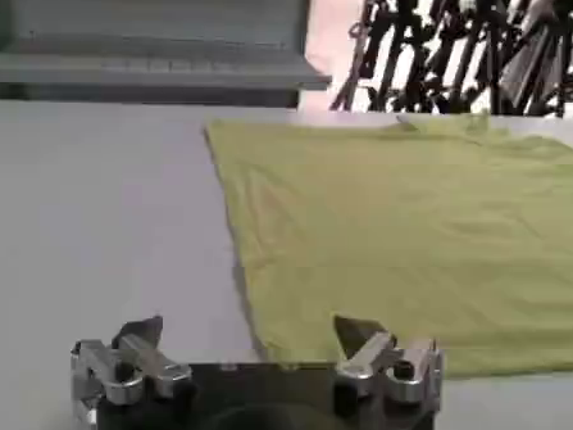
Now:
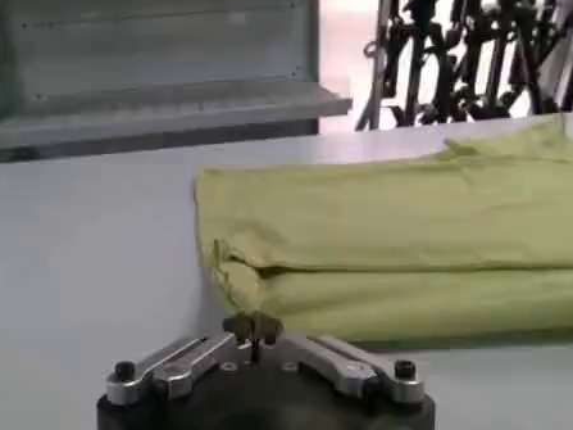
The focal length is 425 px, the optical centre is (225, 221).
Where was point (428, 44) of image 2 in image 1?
[407, 34]
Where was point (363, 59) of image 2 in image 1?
[347, 40]
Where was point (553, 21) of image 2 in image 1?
[521, 27]
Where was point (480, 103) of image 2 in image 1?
[446, 95]
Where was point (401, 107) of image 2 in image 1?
[376, 89]
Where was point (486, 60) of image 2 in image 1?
[456, 56]
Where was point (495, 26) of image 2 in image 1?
[469, 25]
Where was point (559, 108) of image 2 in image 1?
[514, 111]
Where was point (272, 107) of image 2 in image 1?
[259, 74]
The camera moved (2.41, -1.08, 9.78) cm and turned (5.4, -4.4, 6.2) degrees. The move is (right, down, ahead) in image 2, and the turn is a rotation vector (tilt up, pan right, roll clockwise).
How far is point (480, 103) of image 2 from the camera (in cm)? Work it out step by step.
Same point in image 1: (446, 95)
Lens distortion: small
With the camera's turn undone = (446, 95) rotated by (-5.4, 4.4, -6.2) degrees = (469, 108)
Shift in x = 469 - 480 = -11 px
Pixels from centre = 469 - 225 = 244 px
Depth = (focal length * move right - pixels from centre * move ahead) / shift = (425 * 2.41 - 244 * 9.78) / (-11) = (1024.25 - 2386.32) / (-11) = -1362.07 / (-11) = 123.8 cm
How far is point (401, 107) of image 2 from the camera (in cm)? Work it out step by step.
Same point in image 1: (376, 89)
Lens distortion: small
With the camera's turn undone = (376, 89) rotated by (-5.4, 4.4, -6.2) degrees = (396, 111)
Shift in x = 396 - 401 = -5 px, too small to triangulate
Estimated depth: about 126.6 cm
